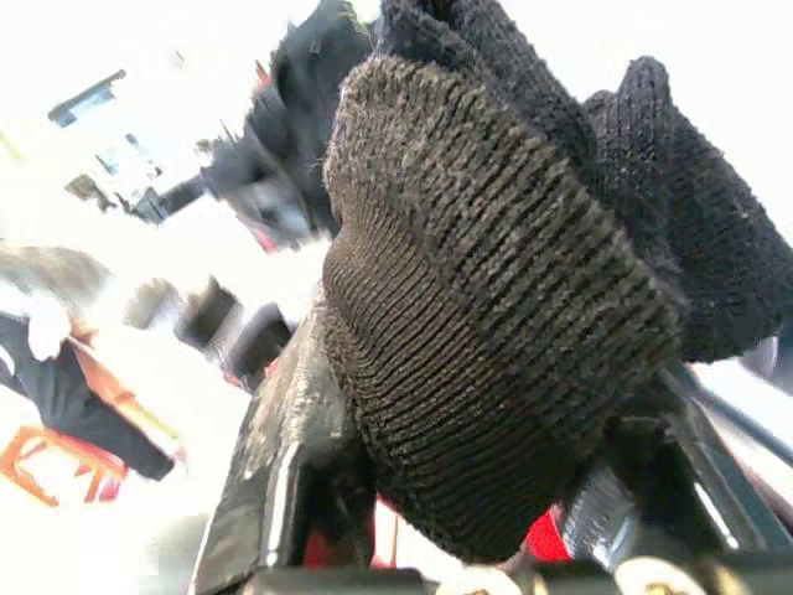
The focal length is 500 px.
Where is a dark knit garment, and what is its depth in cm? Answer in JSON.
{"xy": [499, 319], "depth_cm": 5.4}
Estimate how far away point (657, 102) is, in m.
0.06
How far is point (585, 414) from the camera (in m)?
0.06
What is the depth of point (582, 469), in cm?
6.3
